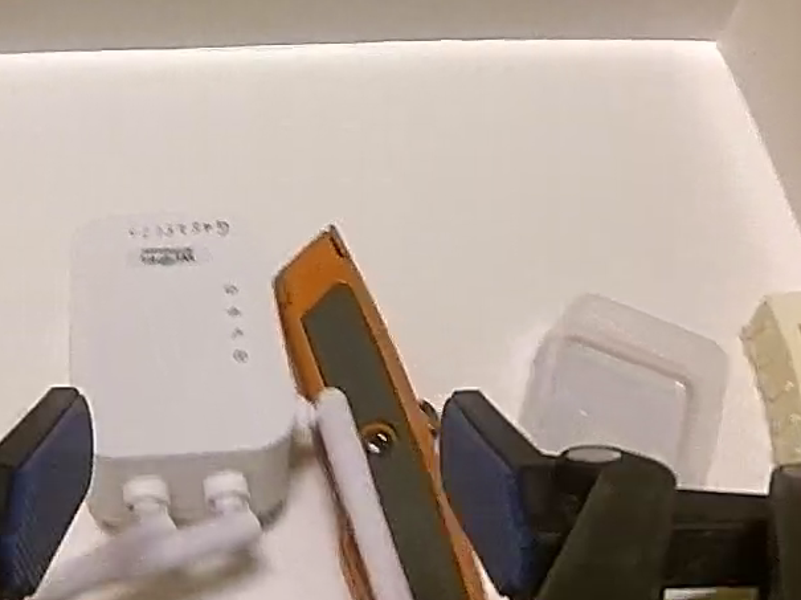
Q1. Is the strip of image to the left of the white WiFi repeater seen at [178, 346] narrower than the strip to its right?
A1. Yes

Q2. Which way should the camera pan to bring the white WiFi repeater to the centre of the view, left or right?
A2. Left

